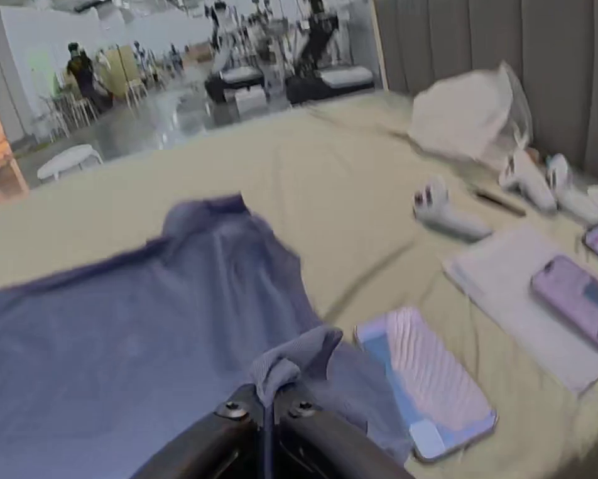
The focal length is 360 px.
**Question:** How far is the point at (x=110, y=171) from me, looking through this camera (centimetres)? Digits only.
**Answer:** 96.9

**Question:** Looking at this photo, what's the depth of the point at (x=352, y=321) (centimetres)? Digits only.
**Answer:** 36.5

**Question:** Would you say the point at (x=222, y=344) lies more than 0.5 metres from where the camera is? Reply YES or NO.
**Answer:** NO

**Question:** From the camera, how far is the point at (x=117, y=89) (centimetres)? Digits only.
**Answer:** 606.9

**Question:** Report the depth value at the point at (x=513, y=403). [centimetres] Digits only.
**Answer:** 25.0

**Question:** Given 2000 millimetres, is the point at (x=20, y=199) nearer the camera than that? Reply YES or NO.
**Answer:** YES

